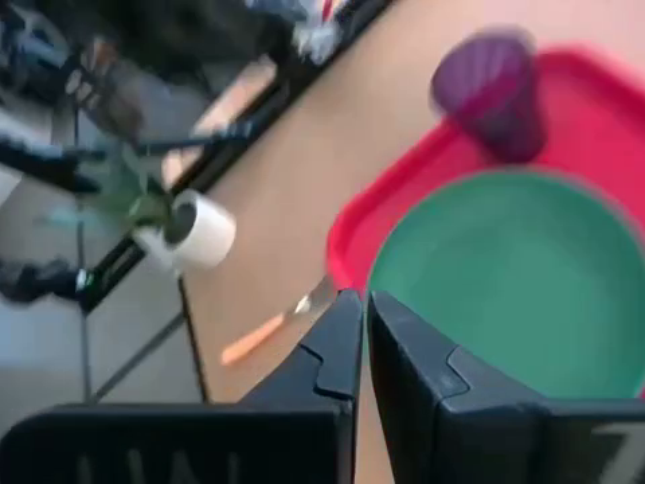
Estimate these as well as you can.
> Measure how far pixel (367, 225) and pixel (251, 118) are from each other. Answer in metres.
0.346 metres
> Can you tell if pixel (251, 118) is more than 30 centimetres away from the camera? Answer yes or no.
yes
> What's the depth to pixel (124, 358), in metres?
2.402 metres
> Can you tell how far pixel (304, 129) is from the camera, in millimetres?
699 millimetres
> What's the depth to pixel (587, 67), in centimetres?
42.6 centimetres
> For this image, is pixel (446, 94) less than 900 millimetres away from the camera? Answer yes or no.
yes
